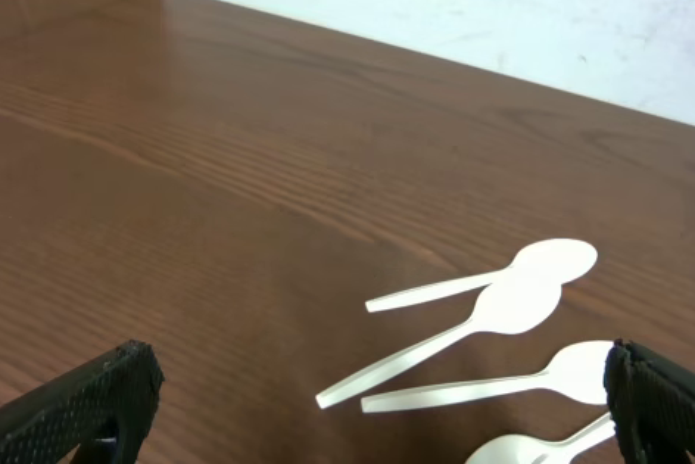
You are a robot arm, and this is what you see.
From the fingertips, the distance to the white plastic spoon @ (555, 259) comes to 271 millimetres.
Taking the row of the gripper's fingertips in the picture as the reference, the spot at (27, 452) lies below it.
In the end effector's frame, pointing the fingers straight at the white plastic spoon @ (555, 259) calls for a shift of 126 millimetres to the right and 113 millimetres down.
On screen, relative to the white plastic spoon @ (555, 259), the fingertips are lower.
